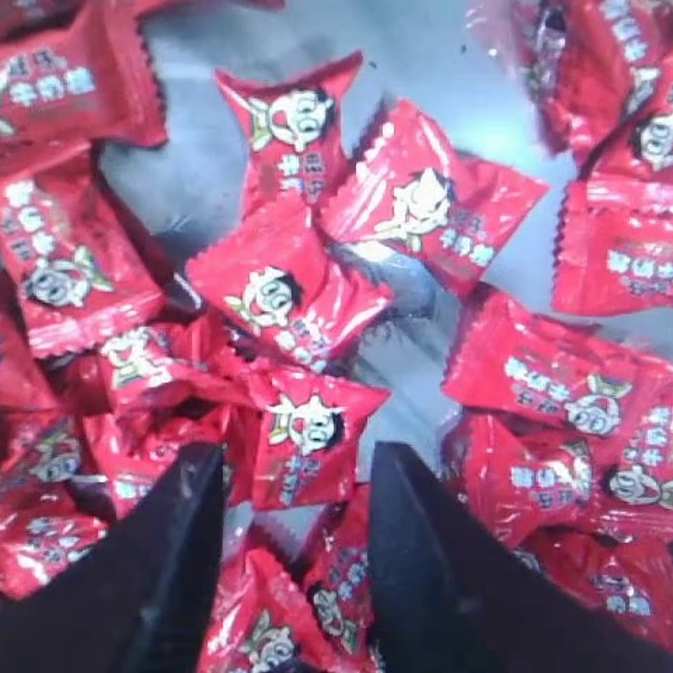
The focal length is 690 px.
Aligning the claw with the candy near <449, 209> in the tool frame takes 2.9 centimetres right and 4.2 centimetres up.
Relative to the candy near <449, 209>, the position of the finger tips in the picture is lower.
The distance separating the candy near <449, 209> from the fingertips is 6.1 centimetres.
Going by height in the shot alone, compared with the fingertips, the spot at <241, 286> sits higher.
